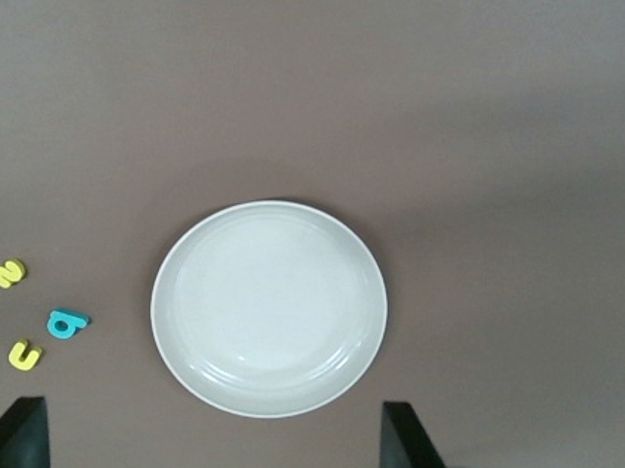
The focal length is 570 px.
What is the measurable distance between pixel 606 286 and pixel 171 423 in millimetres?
412

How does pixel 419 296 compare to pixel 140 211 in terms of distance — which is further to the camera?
pixel 419 296

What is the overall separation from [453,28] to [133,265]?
12.83 inches

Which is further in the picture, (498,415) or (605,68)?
(498,415)

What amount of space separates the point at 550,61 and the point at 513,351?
25.6cm

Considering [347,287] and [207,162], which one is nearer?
[207,162]

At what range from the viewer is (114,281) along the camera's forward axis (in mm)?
482

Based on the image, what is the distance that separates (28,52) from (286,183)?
0.23m

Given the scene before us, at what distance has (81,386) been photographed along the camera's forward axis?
20.01 inches

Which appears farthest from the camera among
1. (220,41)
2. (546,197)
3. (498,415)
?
(498,415)

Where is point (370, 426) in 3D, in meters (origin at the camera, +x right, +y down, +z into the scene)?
(0.053, 0.180, 0.550)

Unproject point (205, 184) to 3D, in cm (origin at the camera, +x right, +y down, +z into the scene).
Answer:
(-8.9, -4.1, 46.6)

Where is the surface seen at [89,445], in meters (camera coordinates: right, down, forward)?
(-0.211, 0.199, 0.527)

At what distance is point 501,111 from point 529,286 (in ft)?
0.52

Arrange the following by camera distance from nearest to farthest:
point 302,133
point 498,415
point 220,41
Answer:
point 220,41 < point 302,133 < point 498,415

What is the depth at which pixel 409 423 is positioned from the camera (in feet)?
0.45

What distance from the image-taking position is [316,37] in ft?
1.45

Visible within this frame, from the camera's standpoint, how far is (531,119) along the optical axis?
48.0 centimetres

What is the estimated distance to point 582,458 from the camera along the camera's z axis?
0.58m

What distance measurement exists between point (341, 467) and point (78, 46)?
44.7 centimetres

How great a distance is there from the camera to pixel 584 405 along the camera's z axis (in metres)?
0.57

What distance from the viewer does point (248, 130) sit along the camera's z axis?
0.46 m

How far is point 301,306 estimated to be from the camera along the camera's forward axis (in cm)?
50.5
